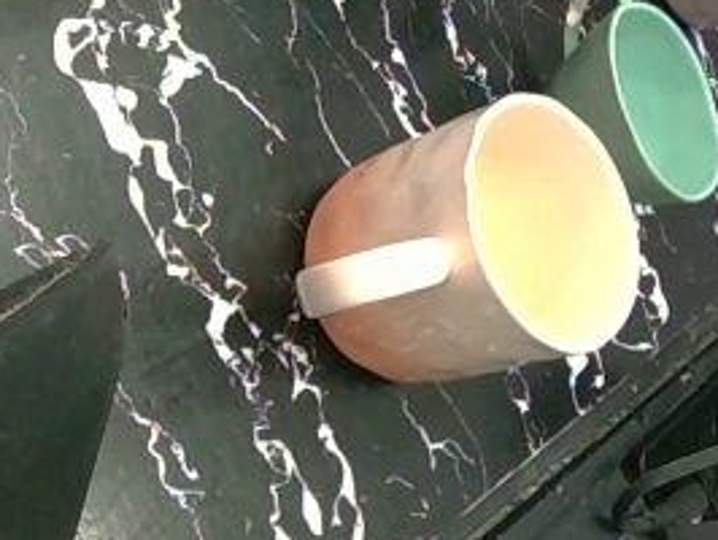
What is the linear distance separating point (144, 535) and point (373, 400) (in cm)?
10.1

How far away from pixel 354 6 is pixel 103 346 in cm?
31.0

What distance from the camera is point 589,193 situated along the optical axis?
1.236 feet

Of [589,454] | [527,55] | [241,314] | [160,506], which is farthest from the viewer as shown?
[527,55]

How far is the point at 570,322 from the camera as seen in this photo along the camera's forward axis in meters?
0.358

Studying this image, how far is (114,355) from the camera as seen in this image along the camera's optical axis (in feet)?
0.500

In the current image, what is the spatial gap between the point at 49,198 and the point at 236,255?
0.067 metres

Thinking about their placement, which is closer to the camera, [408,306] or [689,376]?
[408,306]

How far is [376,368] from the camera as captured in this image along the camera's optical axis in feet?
1.248

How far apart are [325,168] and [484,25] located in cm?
13.5

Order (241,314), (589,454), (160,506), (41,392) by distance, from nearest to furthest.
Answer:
(41,392), (160,506), (241,314), (589,454)

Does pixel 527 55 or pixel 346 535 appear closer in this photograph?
pixel 346 535

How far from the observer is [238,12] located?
38.9 centimetres

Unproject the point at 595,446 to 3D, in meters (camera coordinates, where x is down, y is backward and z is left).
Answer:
(0.078, -0.475, -0.105)

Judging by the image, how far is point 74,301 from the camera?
135 millimetres

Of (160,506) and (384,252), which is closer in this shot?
(384,252)

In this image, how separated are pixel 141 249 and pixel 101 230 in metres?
0.015

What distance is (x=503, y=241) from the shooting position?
0.395 meters

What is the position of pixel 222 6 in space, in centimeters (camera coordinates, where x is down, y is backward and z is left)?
(-9.7, -38.5, 5.0)

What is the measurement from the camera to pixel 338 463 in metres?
0.378

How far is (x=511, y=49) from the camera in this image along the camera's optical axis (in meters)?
0.496

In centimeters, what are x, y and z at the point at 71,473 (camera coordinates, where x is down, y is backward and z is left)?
(2.5, -13.7, 3.5)

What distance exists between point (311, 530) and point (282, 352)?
2.33 inches
